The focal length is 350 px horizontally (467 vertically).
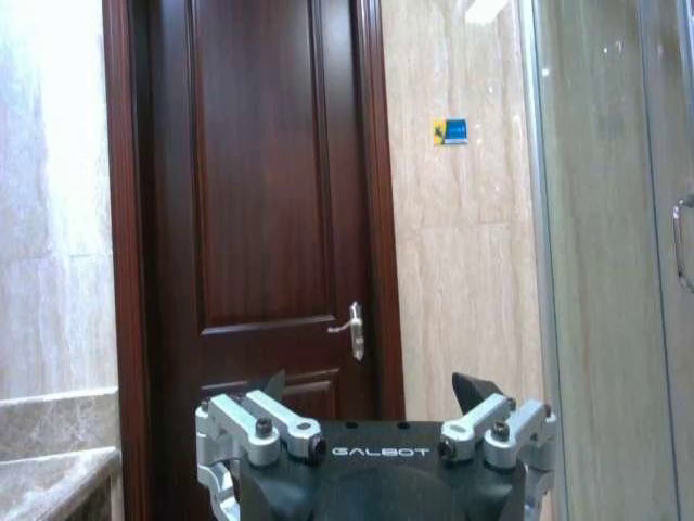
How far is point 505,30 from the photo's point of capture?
1.231m

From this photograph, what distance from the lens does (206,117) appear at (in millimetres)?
1142

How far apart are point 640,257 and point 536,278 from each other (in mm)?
337

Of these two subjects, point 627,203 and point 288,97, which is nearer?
point 627,203

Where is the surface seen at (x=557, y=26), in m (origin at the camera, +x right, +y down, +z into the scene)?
(0.664, -0.574, 1.144)

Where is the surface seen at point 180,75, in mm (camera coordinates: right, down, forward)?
(-559, -453, 1135)

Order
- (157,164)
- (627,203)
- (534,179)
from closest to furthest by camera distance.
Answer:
(627,203) < (157,164) < (534,179)

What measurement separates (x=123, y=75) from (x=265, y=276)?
1.928 ft

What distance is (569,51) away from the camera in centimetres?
109.7

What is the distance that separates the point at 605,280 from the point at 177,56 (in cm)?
138.5

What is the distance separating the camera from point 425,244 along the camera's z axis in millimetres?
1134

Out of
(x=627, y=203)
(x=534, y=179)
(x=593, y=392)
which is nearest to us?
(x=627, y=203)

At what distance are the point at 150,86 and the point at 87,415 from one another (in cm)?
74.5

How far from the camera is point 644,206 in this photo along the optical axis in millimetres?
856

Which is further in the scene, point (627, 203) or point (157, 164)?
point (157, 164)

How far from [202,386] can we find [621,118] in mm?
1307

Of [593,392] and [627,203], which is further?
[593,392]

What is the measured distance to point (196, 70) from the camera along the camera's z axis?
1.145 meters

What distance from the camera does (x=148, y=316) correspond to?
1.006m

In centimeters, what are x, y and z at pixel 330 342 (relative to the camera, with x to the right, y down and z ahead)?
(-7.6, 19.6, 115.9)

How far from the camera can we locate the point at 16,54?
0.979 meters

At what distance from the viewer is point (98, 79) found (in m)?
1.010

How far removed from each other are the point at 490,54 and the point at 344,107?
0.523 m
